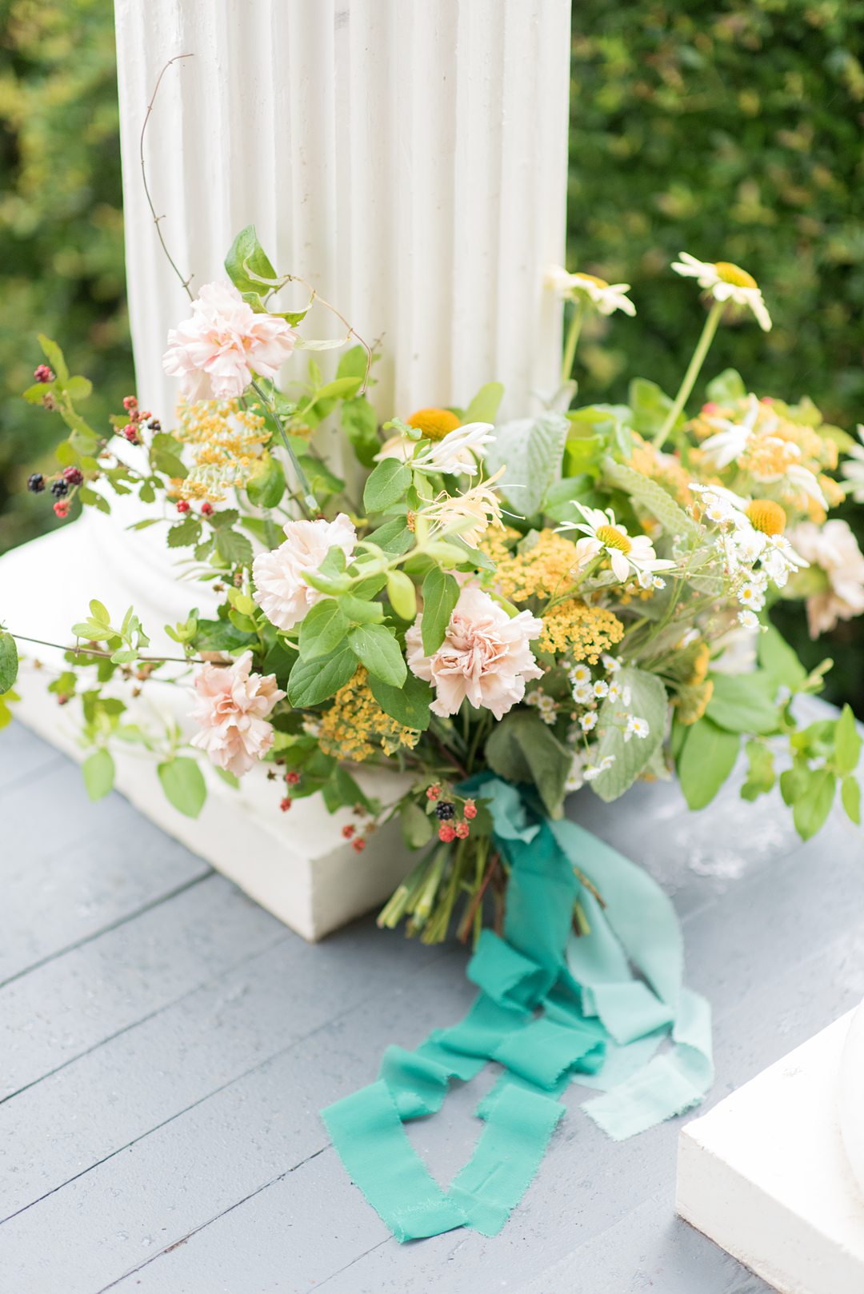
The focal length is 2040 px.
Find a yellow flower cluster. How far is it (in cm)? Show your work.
Position in the image: (360, 724)
Endpoints: (330, 708), (412, 747)
Apparent size = √((412 - 330)² + (747 - 708)²) = 91 px
True size ≈ 5.0 cm
Depth = focal length · true size / apparent size = 2040 · 5.0 / 91 = 112.1 cm
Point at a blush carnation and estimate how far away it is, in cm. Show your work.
Position in the image: (477, 656)
Endpoints: (418, 677), (542, 628)
Apparent size = √((542 - 418)² + (677 - 628)²) = 133 px
True size ≈ 6.9 cm
Depth = focal length · true size / apparent size = 2040 · 6.9 / 133 = 105.8 cm
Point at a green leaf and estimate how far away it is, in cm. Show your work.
Position in the image: (614, 734)
Endpoints: (608, 800), (648, 674)
Apparent size = √((648 - 608)² + (800 - 674)²) = 132 px
True size ≈ 7.4 cm
Depth = focal length · true size / apparent size = 2040 · 7.4 / 132 = 114.4 cm
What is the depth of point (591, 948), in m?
1.25
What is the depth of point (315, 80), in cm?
112.9
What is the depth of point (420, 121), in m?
1.13
